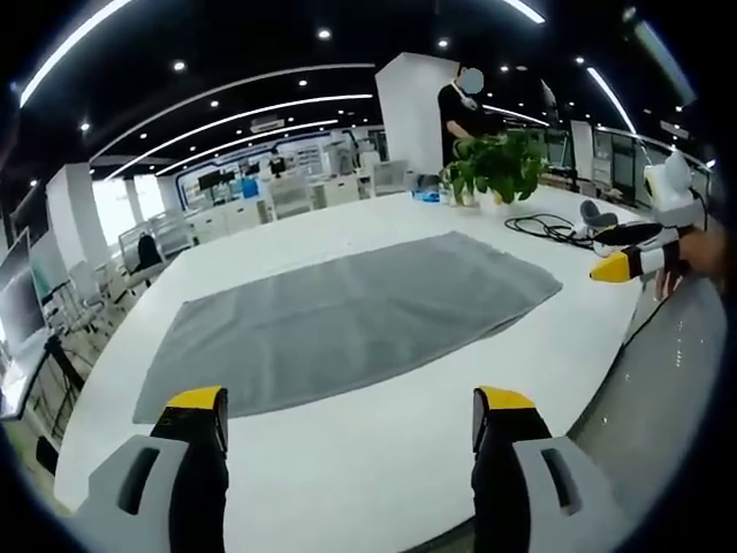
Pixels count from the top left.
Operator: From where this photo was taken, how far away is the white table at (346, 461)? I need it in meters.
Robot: 0.168 meters
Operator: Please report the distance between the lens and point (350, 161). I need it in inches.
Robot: 134.5 inches
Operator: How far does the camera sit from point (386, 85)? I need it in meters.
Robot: 3.193 meters
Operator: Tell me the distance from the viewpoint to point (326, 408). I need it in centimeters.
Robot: 22.2 centimeters
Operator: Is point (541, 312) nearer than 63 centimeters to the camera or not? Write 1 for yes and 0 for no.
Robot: 1
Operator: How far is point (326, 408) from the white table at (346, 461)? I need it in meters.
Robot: 0.064 meters
